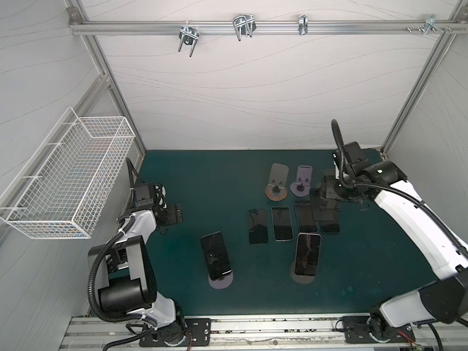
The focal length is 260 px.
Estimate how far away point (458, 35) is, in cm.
84.7
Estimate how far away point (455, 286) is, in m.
0.412
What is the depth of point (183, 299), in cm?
82.8
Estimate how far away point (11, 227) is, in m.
0.557
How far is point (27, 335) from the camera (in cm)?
62.4
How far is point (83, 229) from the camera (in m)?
0.579
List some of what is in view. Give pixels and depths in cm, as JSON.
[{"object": "front left phone", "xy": [218, 262], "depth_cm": 78.3}, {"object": "front middle phone", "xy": [307, 250], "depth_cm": 78.9}, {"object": "phone on wooden stand", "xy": [283, 228], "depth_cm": 96.8}, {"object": "phone on lilac stand", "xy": [306, 221], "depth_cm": 99.7}, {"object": "front right dark phone", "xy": [257, 226], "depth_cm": 97.9}, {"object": "front middle grey stand", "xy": [300, 278], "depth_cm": 85.6}]
